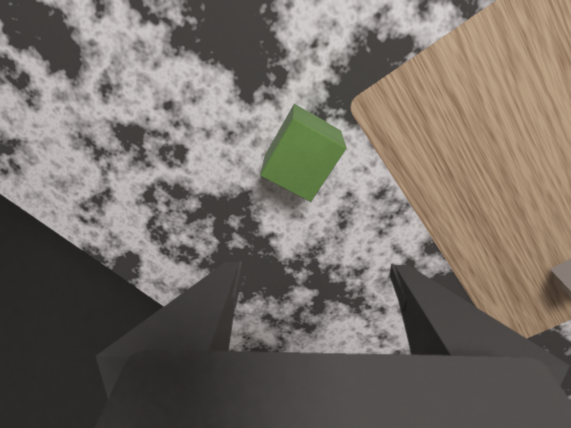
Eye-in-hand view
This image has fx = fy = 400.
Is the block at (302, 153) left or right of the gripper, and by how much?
left: 0.3 cm
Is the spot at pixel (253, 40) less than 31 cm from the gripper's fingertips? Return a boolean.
true
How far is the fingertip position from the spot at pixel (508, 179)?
23.7 cm
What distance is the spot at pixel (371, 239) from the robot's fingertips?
20.3 cm
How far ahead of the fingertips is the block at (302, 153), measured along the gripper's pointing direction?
12.9 cm
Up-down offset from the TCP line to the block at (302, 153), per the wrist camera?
up: 0.3 cm
